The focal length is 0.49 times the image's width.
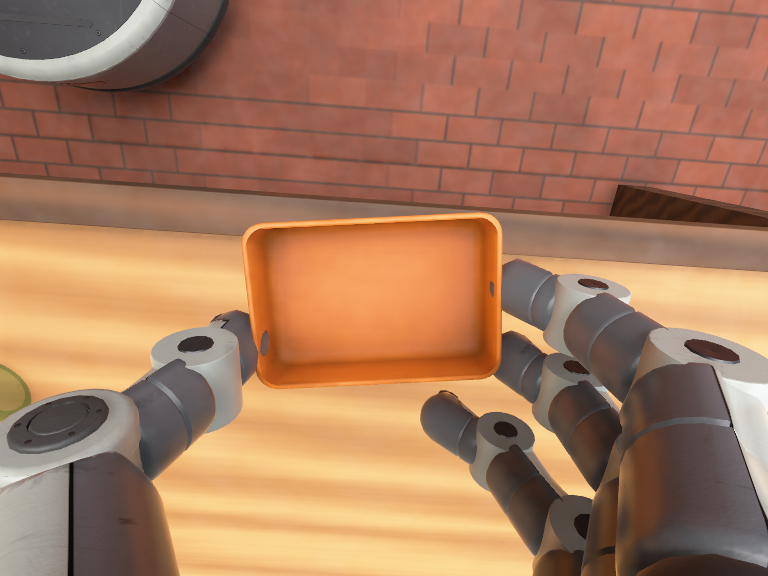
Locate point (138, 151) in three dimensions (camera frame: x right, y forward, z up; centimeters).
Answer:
(-59.9, 94.3, 33.3)

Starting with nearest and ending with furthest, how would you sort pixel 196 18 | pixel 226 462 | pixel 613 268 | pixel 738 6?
pixel 613 268, pixel 226 462, pixel 196 18, pixel 738 6

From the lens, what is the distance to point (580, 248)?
277mm

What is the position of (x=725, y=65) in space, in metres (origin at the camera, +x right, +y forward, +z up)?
(0.773, 0.875, 0.504)

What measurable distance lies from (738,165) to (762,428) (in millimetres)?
1250

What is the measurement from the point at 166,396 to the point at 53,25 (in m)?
0.838

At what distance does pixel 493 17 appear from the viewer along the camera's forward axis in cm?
84.1

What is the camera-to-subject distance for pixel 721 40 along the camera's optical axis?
85.7 centimetres

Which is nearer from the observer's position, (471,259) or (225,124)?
(471,259)

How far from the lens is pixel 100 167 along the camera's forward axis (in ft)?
3.139

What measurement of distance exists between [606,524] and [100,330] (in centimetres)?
36.4

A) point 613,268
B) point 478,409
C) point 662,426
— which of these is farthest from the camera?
point 478,409

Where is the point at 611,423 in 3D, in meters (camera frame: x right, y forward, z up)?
(0.063, 0.107, -0.037)

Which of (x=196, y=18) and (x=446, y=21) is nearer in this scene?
(x=196, y=18)

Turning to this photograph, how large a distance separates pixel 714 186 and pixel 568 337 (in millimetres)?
1193

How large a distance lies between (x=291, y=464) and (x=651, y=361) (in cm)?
35.5

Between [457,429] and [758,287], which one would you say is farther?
[758,287]

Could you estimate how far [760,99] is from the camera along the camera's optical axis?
35.49 inches

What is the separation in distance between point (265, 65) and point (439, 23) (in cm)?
39.8

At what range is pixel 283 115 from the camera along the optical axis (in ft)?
2.996

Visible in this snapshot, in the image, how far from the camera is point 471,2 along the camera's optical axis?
83.0 centimetres

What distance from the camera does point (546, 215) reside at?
0.882 ft

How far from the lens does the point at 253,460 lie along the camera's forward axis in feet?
1.206
